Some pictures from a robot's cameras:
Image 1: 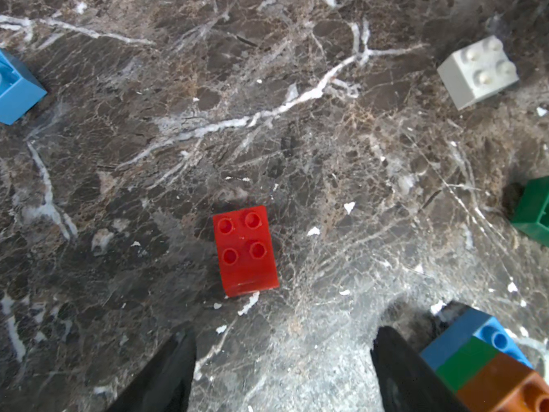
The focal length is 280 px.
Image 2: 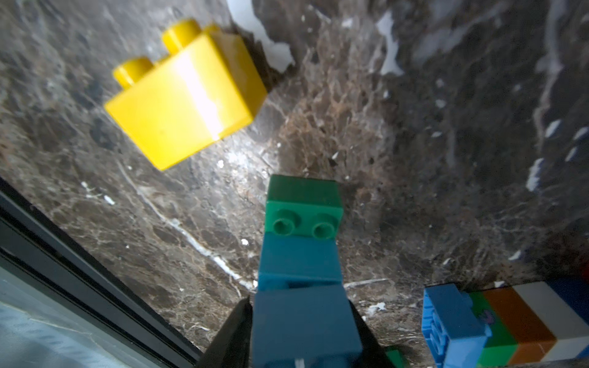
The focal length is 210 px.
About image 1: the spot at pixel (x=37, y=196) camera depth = 19cm
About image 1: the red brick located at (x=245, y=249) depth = 16cm
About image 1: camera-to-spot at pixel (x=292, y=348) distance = 18cm
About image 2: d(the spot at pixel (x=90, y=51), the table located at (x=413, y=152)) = 13cm
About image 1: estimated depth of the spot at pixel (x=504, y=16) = 19cm
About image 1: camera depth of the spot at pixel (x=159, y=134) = 19cm
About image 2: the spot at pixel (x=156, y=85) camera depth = 5cm
